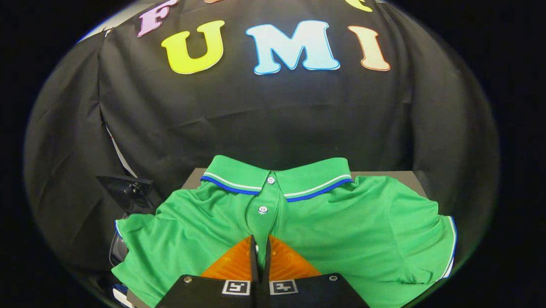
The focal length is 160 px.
As the crow flies, the spot at pixel (300, 118) to the green polo shirt at (339, 223) is twenty-four inches.
The distance between the camera and the spot at pixel (157, 177) comes out to thirty-two inches.
The green polo shirt at (339, 223) appears at a camera distance of six inches.
